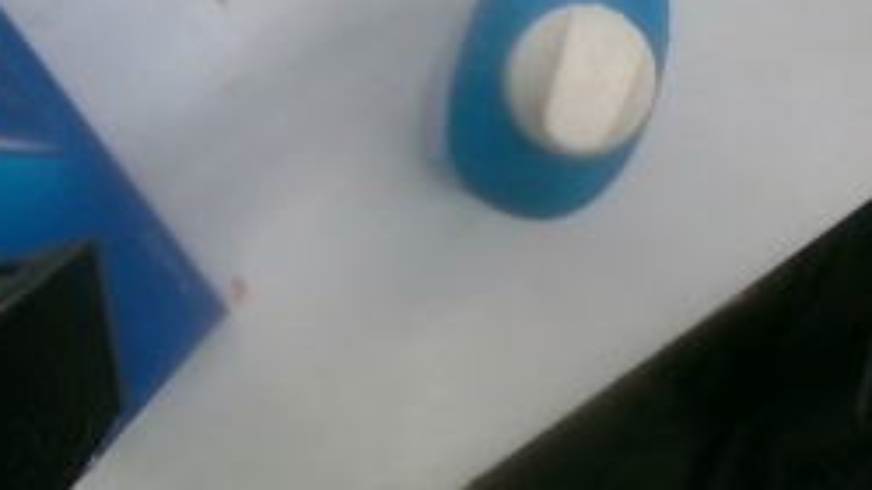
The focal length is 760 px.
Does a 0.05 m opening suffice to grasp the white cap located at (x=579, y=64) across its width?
Yes
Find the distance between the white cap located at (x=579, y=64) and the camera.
Somewhere near 15.9 cm.
